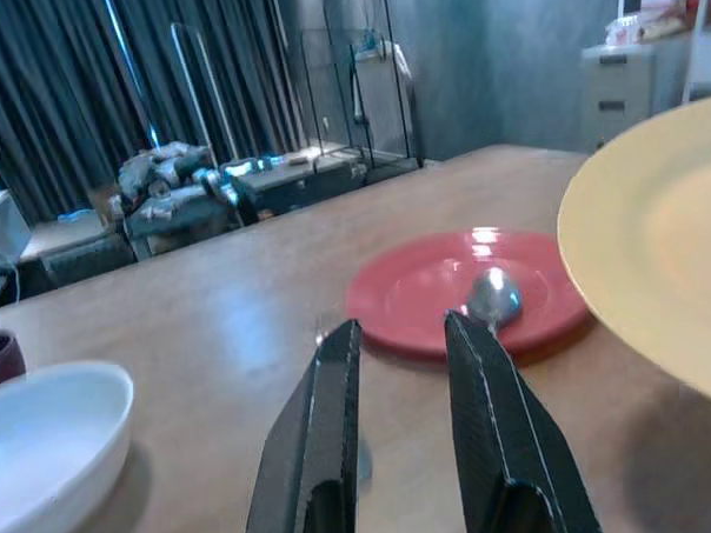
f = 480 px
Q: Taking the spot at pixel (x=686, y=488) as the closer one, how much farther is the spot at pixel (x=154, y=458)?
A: 8.6 cm
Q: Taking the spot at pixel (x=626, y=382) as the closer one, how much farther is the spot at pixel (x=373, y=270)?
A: 17.7 cm
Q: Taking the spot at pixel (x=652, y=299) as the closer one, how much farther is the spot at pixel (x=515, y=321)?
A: 16.5 cm
